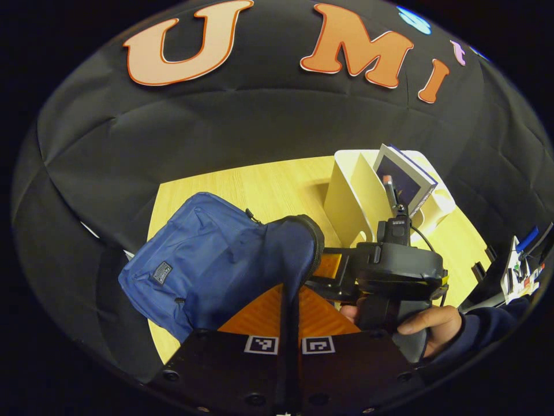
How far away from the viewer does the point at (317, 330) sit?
About 0.075 meters from the camera.
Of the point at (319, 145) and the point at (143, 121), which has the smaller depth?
The point at (143, 121), it seems.
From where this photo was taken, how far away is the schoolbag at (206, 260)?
The schoolbag at (206, 260) sits about 0.306 meters away.
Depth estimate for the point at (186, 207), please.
The point at (186, 207) sits about 0.352 meters away.
